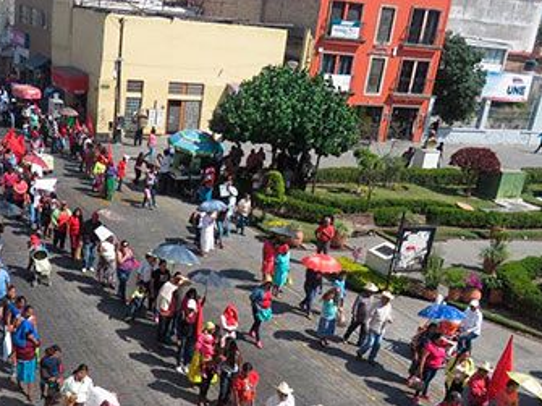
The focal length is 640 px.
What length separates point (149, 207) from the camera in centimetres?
2275

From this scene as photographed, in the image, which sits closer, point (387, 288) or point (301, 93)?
point (387, 288)

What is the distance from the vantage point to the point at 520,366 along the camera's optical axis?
15890 millimetres

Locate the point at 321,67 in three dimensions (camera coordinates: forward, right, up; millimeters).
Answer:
(37699, 2879, 7922)

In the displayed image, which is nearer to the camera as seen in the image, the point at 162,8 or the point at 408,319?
the point at 408,319

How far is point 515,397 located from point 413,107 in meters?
31.9

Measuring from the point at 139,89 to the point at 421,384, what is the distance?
23531 millimetres

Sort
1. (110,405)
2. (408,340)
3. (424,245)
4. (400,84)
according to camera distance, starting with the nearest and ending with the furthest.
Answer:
(110,405), (408,340), (424,245), (400,84)

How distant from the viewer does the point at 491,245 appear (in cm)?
2322

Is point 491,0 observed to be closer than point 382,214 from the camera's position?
No

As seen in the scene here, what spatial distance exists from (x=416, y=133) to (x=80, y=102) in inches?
848

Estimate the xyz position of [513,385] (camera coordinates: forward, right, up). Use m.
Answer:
(11.68, 4.14, -3.14)

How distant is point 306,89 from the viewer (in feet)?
81.0

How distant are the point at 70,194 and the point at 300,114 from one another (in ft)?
29.7

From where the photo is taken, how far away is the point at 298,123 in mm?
24179

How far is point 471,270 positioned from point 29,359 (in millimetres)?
14692

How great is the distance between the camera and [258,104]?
24.5 m

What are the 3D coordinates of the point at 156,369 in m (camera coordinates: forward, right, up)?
(13.11, -2.36, -3.41)

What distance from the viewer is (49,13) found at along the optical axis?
36823mm

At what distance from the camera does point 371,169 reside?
90.6 ft

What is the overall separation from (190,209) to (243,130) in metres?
3.81

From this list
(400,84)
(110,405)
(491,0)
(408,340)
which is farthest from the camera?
(491,0)

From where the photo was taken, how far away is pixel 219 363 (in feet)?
38.3
